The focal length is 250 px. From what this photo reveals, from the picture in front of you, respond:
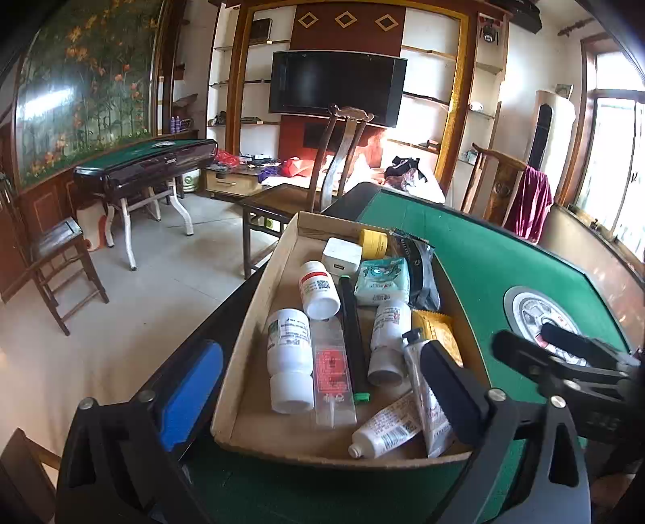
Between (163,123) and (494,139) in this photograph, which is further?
(163,123)

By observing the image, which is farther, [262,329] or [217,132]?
[217,132]

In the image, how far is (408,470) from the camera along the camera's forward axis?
0.129 meters

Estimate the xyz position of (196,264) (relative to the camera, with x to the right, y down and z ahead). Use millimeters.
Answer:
(-817, -47, 1478)

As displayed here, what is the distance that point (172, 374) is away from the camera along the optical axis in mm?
72

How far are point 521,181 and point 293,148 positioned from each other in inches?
80.37

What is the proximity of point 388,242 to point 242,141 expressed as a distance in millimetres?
2677

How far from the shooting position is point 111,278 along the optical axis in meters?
1.230

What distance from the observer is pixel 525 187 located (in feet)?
2.964

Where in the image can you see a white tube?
(387, 431)

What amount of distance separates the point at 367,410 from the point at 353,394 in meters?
0.019

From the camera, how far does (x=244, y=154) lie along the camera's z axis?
8.077 ft

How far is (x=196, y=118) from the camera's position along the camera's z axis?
229.6 centimetres

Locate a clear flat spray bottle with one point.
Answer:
[333,371]

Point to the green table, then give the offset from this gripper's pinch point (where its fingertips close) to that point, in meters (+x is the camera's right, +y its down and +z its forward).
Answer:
[496, 258], offset (0.371, -0.063, 0.300)

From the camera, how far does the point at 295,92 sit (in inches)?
71.84

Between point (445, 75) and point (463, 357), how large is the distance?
2.284 m

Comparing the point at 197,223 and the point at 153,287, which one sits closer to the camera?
the point at 153,287

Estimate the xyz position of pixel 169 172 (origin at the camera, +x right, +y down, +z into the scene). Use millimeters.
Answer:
(-903, -590, 1192)

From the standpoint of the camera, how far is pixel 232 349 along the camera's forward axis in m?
0.205
